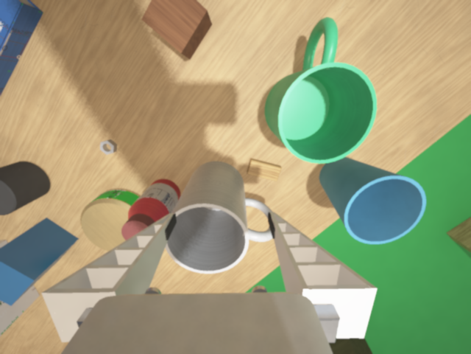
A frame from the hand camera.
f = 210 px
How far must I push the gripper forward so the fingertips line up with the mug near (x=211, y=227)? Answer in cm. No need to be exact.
It's 10cm.
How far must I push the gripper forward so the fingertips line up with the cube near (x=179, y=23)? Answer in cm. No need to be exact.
It's 9cm.
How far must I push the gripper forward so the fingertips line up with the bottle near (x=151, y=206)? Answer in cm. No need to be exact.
It's 7cm.
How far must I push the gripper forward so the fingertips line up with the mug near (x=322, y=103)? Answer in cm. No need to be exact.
It's 13cm.
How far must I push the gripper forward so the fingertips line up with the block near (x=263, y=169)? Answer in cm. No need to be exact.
It's 13cm.
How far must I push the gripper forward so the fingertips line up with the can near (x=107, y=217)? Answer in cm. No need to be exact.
It's 11cm.
